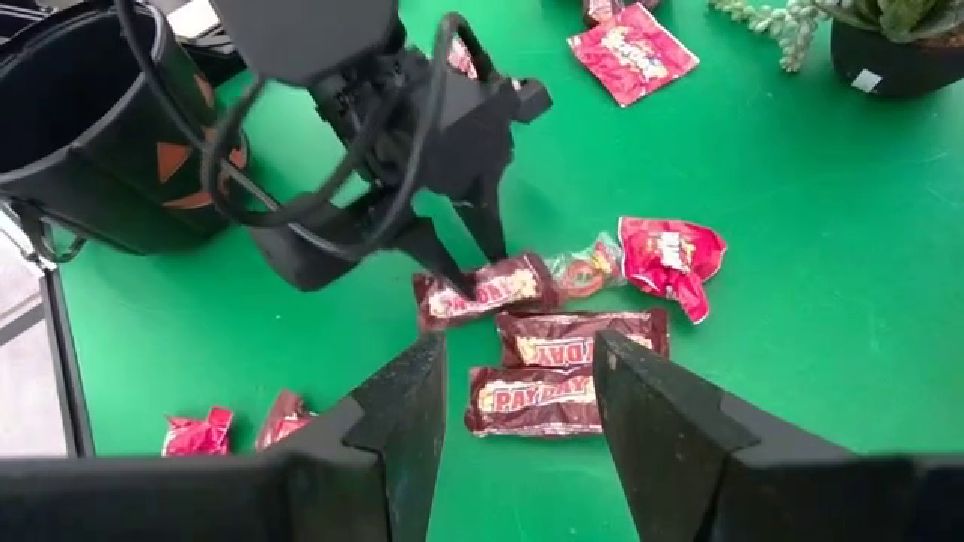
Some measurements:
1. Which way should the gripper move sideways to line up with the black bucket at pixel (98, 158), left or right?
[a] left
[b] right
[a] left
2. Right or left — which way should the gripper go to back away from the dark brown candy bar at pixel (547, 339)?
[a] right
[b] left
[b] left
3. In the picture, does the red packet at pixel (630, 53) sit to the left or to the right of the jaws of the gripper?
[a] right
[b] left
[a] right
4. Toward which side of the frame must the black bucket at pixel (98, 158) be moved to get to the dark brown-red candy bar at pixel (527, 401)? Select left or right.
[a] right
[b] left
[a] right
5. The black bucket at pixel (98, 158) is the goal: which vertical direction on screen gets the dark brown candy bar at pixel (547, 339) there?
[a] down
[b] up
[b] up
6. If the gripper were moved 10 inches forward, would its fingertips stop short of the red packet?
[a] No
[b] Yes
[b] Yes
